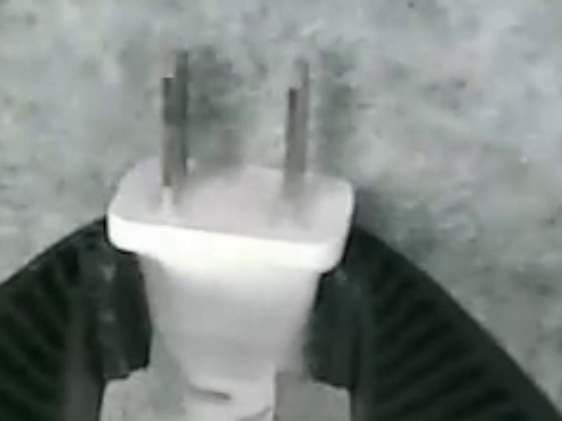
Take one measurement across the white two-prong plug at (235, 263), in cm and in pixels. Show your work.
Physical span: about 2.3 cm
Edges: (106, 218), (315, 291)
Apparent span = sqrt((315 - 106)^2 + (291 - 218)^2) = 221 px
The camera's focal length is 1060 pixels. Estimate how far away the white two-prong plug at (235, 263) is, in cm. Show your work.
Depth = focal length * physical span / apparent span = 1060 * 2.3 / 221 = 11.0 cm
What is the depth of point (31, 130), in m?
0.11
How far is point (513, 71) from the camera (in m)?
0.10
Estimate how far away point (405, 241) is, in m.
0.12
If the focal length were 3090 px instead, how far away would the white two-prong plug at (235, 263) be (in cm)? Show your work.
Depth = focal length * physical span / apparent span = 3090 * 2.3 / 221 = 32.2 cm
